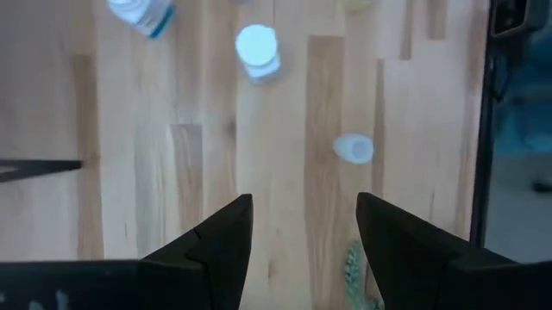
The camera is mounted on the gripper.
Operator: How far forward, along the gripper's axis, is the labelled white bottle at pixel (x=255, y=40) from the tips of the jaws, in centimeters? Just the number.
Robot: 19.3
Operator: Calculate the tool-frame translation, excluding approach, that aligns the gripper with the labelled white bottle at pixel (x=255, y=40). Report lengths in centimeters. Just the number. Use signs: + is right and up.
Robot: (-3.3, 7.1)
